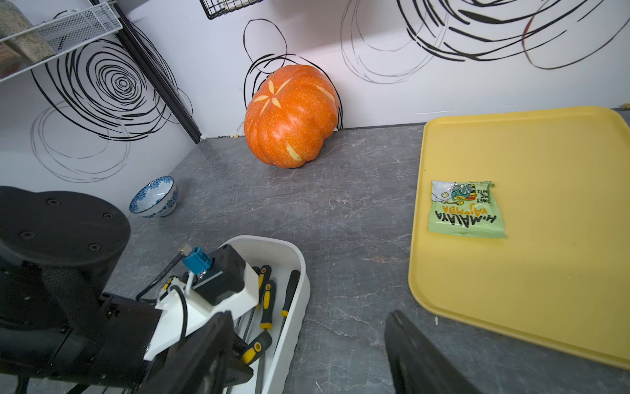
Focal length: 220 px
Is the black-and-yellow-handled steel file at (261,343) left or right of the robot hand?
left
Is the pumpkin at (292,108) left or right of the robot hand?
left
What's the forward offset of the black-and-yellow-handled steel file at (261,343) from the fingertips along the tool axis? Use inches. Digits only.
3
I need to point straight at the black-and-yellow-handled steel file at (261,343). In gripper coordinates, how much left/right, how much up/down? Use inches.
2 to the left, 6 down
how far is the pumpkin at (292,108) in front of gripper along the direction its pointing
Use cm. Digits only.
39
